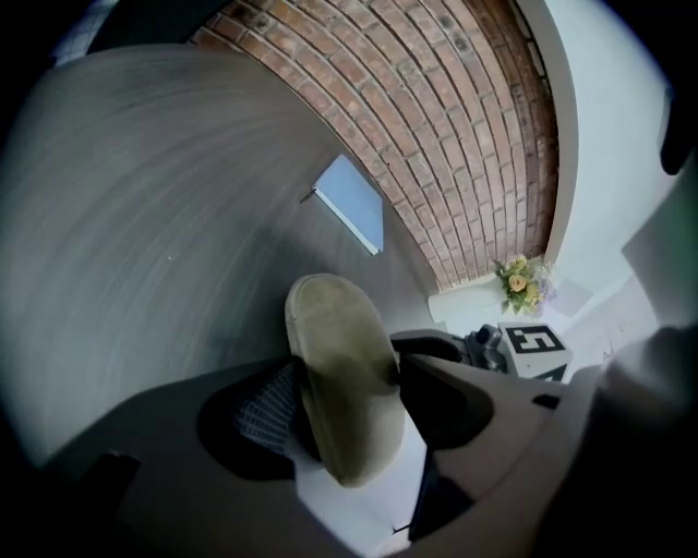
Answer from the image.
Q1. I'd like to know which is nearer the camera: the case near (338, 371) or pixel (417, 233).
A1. the case near (338, 371)

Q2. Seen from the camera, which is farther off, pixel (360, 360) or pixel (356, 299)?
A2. pixel (356, 299)

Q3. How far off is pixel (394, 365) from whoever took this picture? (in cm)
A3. ~8.8 cm

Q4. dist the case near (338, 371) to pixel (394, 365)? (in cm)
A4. ~3.4 cm

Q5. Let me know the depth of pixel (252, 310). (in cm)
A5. ~10.1 cm

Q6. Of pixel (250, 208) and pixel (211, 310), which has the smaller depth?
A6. pixel (211, 310)

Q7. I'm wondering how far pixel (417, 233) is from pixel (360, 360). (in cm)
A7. ~68.2 cm

